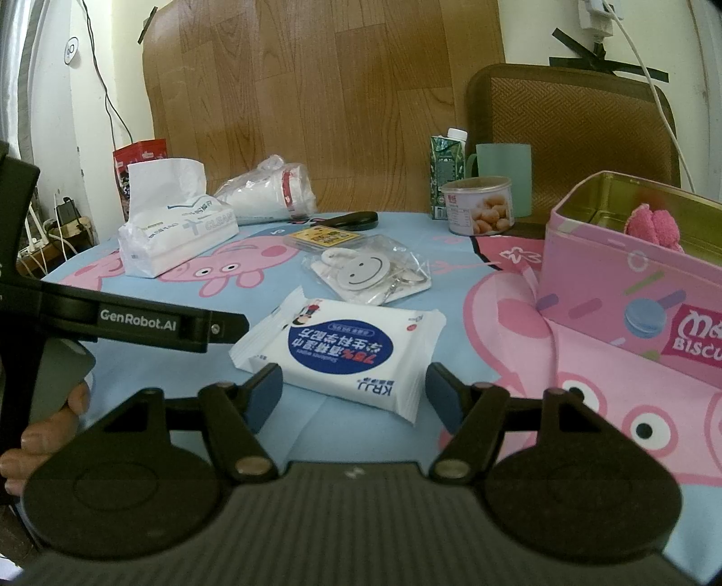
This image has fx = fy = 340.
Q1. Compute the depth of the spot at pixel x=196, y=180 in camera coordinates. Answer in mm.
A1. That's 419mm.

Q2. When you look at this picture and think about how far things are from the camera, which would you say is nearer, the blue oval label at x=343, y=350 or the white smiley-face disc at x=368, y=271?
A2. The blue oval label is closer to the camera.

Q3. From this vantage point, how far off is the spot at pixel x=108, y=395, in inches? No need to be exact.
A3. Somewhere near 7in.

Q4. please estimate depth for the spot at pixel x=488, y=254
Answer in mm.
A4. It's 299mm away.

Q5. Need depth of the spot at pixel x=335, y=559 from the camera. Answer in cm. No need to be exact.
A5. The spot at pixel x=335, y=559 sits about 4cm away.

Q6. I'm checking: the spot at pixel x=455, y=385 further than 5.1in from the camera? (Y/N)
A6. N

